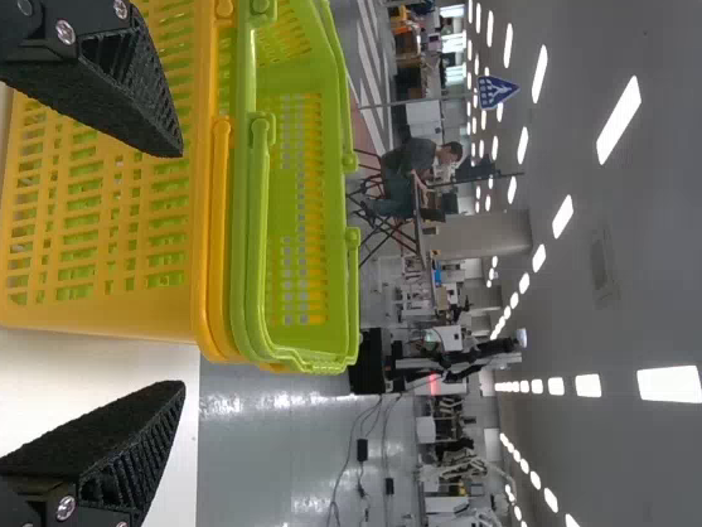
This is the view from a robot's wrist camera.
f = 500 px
I'd like the distance from the camera to the surface at 490,40. Answer in metres. -> Depth: 7.72 m.
Camera-to-yellow basket at 107,208 range, in metres? (Use "None" if it's out of view.) -> About 0.32 m from the camera.
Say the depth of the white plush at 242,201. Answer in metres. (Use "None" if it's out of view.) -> None
